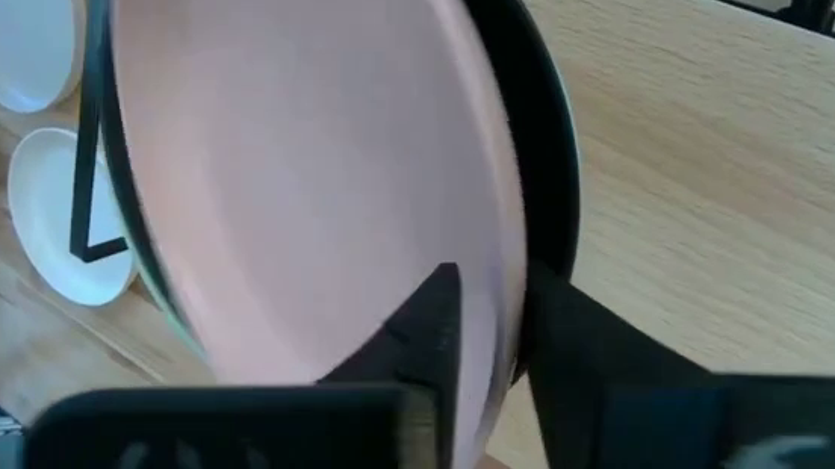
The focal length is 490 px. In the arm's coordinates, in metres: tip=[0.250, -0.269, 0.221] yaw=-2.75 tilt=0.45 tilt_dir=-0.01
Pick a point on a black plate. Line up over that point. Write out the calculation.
Black plate: pixel (551, 168)
Where the gripper would land: (560, 215)
Offset right in the picture ≈ 0.009 m
Offset up in the picture ≈ 0.025 m
Picture right, in the arm's axes = (cos(yaw), sin(yaw)) = (cos(-2.75), sin(-2.75)) = (-0.924, -0.382)
Picture up, in the arm's axes = (-sin(yaw), cos(yaw)) = (0.382, -0.924)
Move = offset right * picture right + offset up * picture up = 0.009 * (-0.924, -0.382) + 0.025 * (0.382, -0.924) = (0.001, -0.027) m
Target = tip + move = (0.250, -0.269) + (0.001, -0.027) = (0.251, -0.296) m
Length of the move = sqrt(0.001^2 + (-0.027)^2) = 0.027 m
Lined up to begin with (within 0.02 m)? 0.027 >= 0.02, so no
